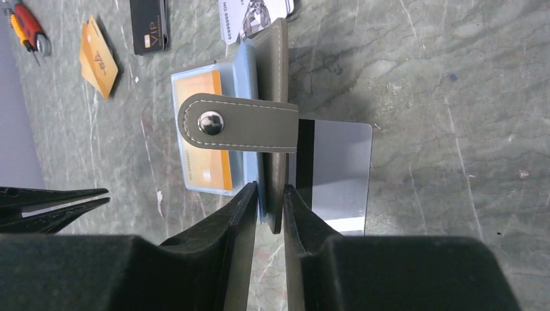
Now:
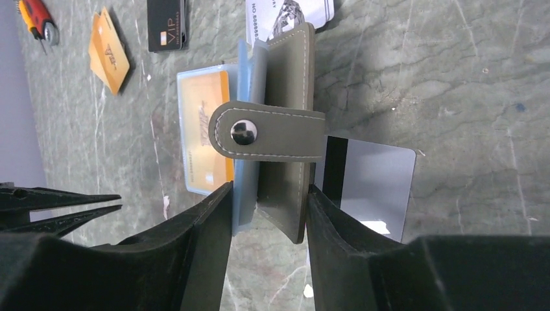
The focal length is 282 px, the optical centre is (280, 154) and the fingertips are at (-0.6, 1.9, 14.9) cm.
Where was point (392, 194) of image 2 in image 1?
[355, 166]
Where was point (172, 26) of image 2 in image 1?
[154, 29]
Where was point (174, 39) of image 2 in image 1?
[156, 41]
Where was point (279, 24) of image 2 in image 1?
[247, 20]
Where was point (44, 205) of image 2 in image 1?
[36, 201]
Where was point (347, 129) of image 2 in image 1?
[313, 111]
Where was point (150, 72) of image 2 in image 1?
[137, 74]
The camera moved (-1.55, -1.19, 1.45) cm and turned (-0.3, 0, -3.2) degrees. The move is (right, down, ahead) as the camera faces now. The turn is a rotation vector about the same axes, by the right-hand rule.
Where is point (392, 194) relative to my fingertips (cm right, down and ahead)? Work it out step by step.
In image 1: (355, 166)
Lens distortion: small
With the camera's turn undone = (355, 166) rotated by (0.3, 0, 3.2) degrees = (354, 169)
Parallax in x = 354 - 392 = -38 px
Pixels from centre = 354 - 280 = 74 px
Depth = (focal length · move right - pixels from centre · move ahead) / parallax = (282 · (-1.55) - 74 · 1.45) / (-38) = (-437.1 - 107.3) / (-38) = -544.4 / (-38) = 14.3 cm
Right of the camera = (x - centre x) · depth / focal length = (392 - 280) · 14.3 / 282 = 5.7 cm
Down from the camera = (y - centre y) · depth / focal length = (194 - 154) · 14.3 / 282 = 2.0 cm
Offset = (right, down, depth) - fingertips = (5.7, 2.0, 14.3) - (-0.6, 1.9, 14.9) = (6.3, 0.1, -0.6) cm
Would closing now pinch that exact spot? no
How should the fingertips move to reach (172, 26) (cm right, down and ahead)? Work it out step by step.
In image 1: (154, 29)
Lens distortion: small
With the camera's turn undone = (154, 29) rotated by (0.3, 0, 3.2) degrees = (161, 20)
Parallax in x = 161 - 172 = -11 px
Pixels from centre = 161 - 280 = -119 px
Depth = (focal length · move right - pixels from centre · move ahead) / parallax = (282 · (-1.55) - (-119) · 1.45) / (-11) = (-437.1 - (-172.55)) / (-11) = -264.55 / (-11) = 24.1 cm
Right of the camera = (x - centre x) · depth / focal length = (172 - 280) · 24.1 / 282 = -9.2 cm
Down from the camera = (y - centre y) · depth / focal length = (26 - 154) · 24.1 / 282 = -10.9 cm
Offset = (right, down, depth) - fingertips = (-9.2, -10.9, 24.1) - (-0.6, 1.9, 14.9) = (-8.6, -12.8, 9.2) cm
Would closing now pinch that exact spot? no
